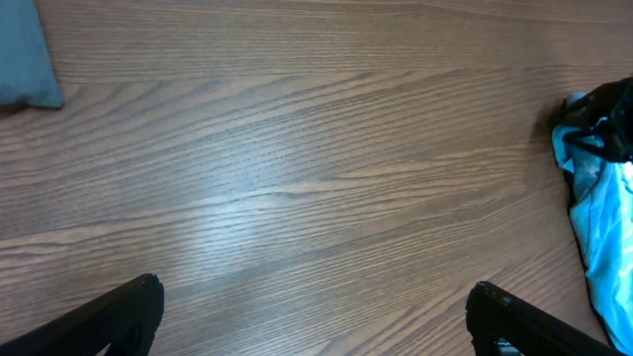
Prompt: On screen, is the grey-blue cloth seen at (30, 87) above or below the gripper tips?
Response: above

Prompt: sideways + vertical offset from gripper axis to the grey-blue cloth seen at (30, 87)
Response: left by 21.7 cm and up by 2.8 cm

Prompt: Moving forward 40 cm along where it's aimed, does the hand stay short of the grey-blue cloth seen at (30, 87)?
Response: no

